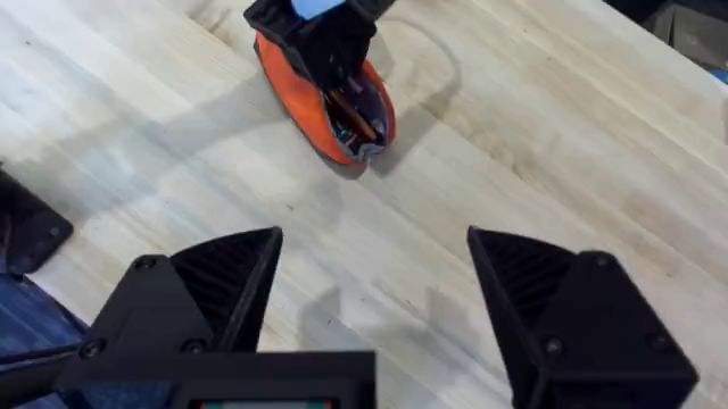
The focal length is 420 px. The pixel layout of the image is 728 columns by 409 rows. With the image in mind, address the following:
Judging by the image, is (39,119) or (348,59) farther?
(39,119)

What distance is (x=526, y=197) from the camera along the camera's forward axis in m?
0.54

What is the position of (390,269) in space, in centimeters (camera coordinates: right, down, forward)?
(2.6, 8.7, 50.5)

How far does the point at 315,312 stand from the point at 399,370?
118 mm

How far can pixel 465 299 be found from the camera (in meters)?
0.51

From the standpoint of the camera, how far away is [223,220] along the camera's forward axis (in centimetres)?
49.9

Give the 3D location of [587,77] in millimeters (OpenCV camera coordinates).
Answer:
(309, -172, 589)

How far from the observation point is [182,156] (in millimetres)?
511

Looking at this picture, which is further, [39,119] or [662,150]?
[662,150]

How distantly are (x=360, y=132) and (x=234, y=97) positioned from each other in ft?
0.56

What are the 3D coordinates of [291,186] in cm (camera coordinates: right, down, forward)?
(-9.6, -1.5, 51.6)

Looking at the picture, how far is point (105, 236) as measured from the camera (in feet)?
1.58

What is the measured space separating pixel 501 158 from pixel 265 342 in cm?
37.2

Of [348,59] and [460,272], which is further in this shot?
[460,272]

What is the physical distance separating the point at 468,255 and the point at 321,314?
193 millimetres

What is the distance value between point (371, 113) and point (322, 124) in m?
0.07

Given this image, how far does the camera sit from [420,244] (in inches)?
20.27

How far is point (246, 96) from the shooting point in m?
0.54

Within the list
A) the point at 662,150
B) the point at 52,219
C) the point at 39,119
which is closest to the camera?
the point at 52,219

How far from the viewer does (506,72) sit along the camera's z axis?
22.78 inches

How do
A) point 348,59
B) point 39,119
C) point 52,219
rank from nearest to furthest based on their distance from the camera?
point 348,59 → point 52,219 → point 39,119

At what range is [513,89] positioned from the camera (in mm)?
574

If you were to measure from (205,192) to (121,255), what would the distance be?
0.12m
